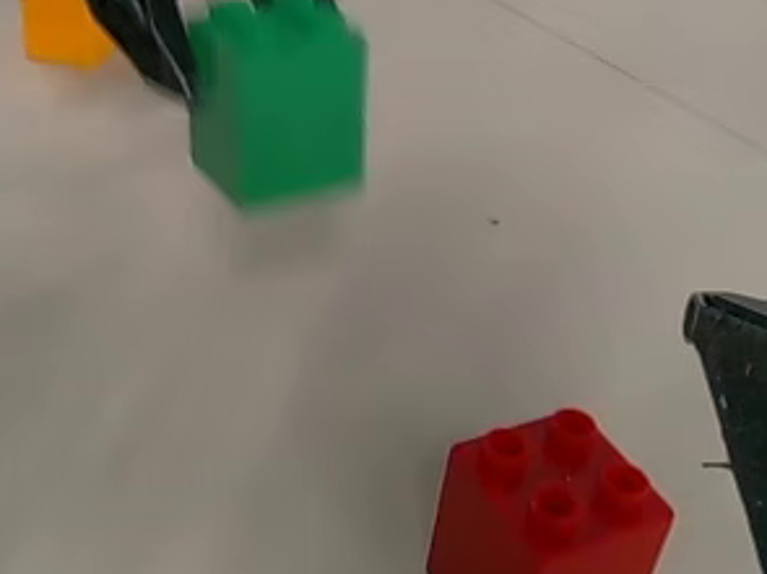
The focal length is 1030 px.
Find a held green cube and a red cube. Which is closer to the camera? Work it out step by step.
Held green cube: at (276, 97), depth ≈ 23.8 cm
Red cube: at (549, 544), depth ≈ 18.1 cm
Comparison: 18.1 < 23.8
Answer: red cube
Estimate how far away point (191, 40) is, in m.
0.25
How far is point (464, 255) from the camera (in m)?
0.32
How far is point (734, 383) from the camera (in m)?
0.10
